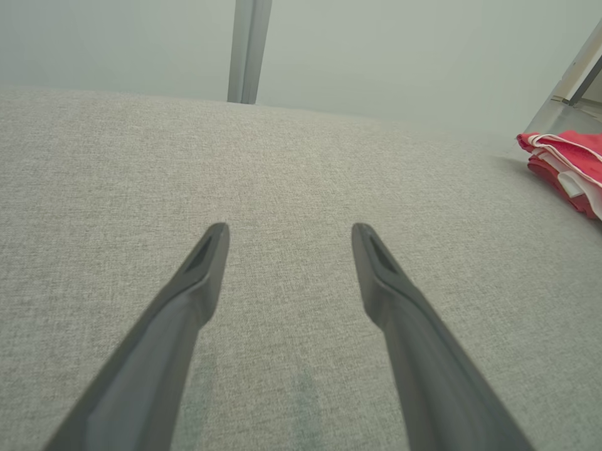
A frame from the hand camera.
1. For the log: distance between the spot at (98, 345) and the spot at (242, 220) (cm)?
about 11.1 centimetres
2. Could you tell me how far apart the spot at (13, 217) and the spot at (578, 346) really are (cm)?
about 37.8 centimetres
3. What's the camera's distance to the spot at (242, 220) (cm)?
about 21.1 centimetres
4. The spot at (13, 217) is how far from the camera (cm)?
about 16.6 centimetres
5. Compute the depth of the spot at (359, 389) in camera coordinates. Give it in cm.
about 15.5 centimetres
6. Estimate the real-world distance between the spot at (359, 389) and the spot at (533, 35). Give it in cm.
about 106.1 centimetres
